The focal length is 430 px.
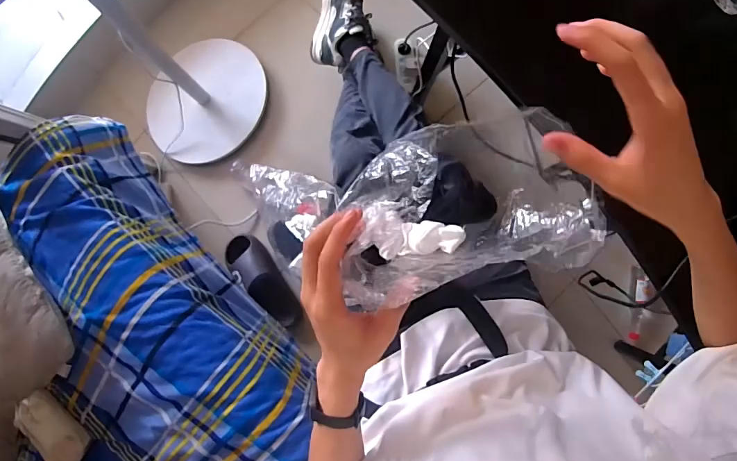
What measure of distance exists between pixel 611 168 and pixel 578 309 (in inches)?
41.54

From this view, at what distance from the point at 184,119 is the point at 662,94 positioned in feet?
3.627

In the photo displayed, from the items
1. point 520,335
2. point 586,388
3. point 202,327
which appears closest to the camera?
point 586,388

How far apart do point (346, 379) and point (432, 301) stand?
229mm

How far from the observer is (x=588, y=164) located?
253 millimetres

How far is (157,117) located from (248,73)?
0.284 m

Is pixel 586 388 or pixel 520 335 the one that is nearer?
pixel 586 388

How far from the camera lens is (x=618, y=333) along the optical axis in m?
1.094

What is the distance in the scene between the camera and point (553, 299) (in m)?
1.174

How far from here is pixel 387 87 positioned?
85.7 cm

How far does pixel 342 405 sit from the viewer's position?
385 mm

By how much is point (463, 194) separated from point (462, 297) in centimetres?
19.5

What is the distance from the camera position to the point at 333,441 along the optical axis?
39.7cm

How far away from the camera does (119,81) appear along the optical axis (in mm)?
1053

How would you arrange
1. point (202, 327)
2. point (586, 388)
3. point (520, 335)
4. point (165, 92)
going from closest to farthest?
point (586, 388) → point (520, 335) → point (202, 327) → point (165, 92)

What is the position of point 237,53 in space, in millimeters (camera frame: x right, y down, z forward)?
(-359, -474, 1044)

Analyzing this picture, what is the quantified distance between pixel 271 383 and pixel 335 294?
1.294ft

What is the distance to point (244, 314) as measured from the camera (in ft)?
2.611

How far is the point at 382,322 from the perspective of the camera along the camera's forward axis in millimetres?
347

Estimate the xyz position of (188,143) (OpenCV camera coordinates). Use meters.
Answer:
(-0.483, -0.235, 1.053)

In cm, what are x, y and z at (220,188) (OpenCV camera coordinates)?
(-40.5, -11.8, 111.3)

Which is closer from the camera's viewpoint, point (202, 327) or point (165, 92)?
point (202, 327)
